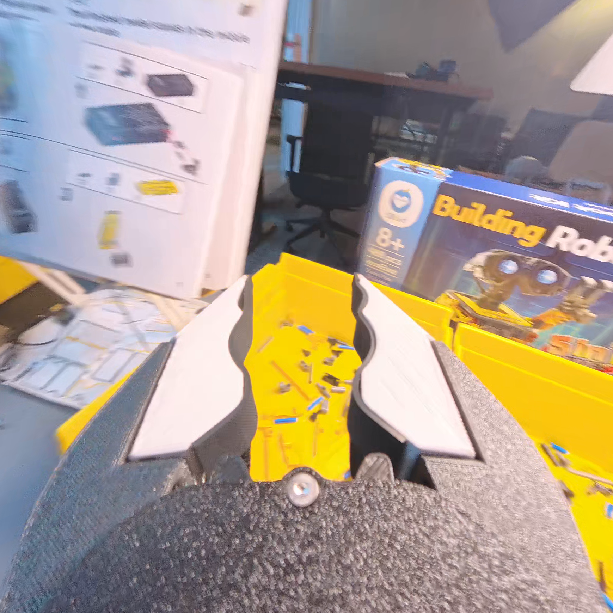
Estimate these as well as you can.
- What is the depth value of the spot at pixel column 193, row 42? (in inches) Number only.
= 6.3
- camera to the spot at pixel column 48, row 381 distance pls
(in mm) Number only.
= 297
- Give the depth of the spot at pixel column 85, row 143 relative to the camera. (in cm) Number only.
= 16.0
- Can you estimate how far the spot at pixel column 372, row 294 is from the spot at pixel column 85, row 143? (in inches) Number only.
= 7.1
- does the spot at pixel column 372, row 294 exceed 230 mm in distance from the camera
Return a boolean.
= False
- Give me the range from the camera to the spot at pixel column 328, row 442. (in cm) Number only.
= 27.3
